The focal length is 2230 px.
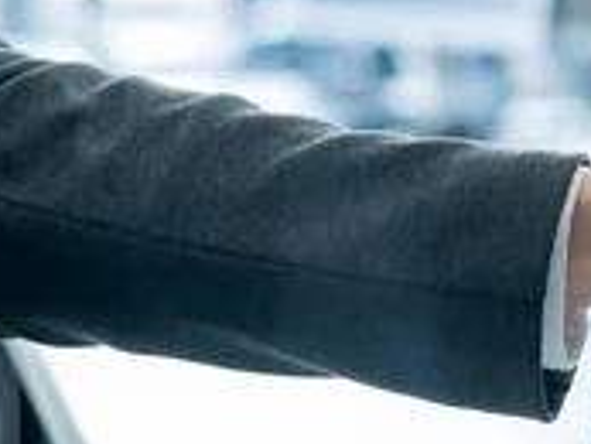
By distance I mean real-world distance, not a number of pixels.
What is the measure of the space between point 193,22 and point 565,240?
2.82 m

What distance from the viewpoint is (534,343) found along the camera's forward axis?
74 cm

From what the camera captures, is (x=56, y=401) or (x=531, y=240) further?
(x=56, y=401)

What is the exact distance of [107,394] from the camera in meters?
0.97

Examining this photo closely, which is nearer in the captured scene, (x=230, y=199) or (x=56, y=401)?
(x=230, y=199)

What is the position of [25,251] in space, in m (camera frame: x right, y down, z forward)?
(-0.10, 0.01, 0.84)

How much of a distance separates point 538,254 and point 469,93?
6.82ft

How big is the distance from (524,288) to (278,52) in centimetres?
273

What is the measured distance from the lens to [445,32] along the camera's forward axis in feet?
7.75

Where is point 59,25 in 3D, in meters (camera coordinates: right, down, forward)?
(-0.36, -0.30, 3.51)

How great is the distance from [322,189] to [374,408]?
18cm

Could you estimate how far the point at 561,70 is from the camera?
2.84m

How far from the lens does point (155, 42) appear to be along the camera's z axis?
3.51 meters

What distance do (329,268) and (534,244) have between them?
7 cm

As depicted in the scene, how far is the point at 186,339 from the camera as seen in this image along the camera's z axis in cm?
82

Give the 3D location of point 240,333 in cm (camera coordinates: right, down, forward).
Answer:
(-2, 4, 80)

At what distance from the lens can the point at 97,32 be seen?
3436 millimetres

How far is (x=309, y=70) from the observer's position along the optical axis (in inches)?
130

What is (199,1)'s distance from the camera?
11.5ft

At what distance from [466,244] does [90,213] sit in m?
0.16

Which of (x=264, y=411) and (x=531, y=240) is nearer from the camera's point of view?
(x=531, y=240)
